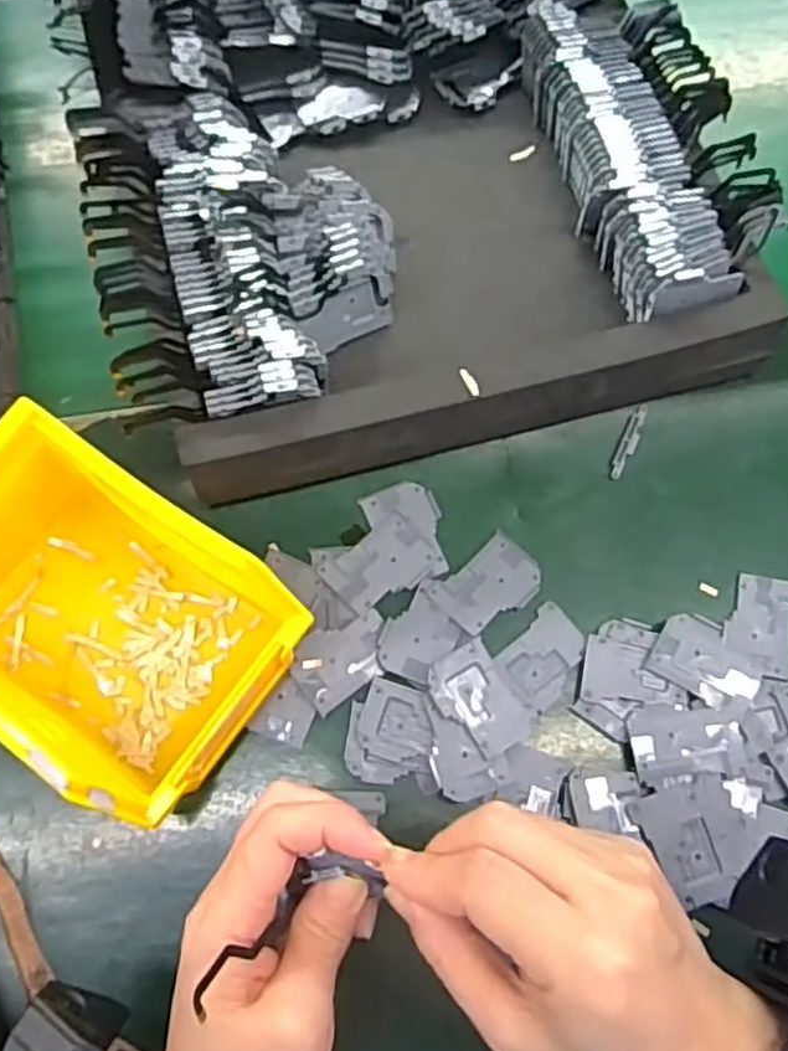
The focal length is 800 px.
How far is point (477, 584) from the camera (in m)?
0.371
